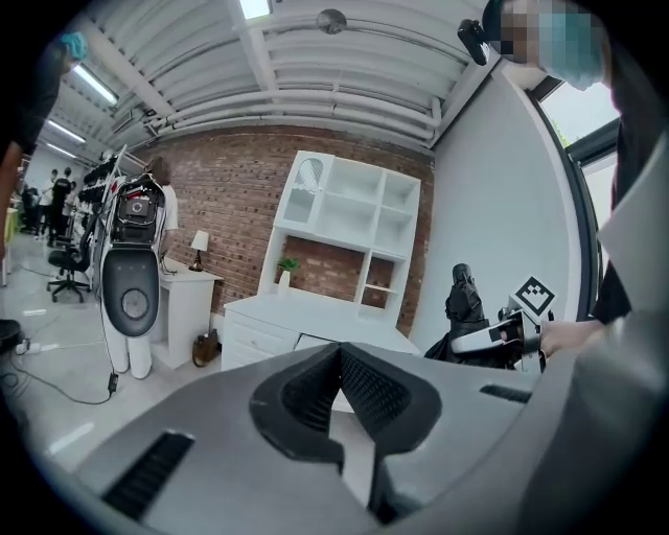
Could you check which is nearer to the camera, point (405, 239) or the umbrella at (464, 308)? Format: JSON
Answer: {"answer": "umbrella at (464, 308)"}
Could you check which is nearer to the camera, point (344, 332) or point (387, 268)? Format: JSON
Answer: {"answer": "point (344, 332)"}
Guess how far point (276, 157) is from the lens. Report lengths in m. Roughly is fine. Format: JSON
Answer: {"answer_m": 1.4}
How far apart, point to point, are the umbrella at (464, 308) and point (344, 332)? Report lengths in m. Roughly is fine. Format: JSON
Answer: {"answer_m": 0.6}
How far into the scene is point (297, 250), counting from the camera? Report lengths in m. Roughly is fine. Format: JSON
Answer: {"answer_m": 1.4}
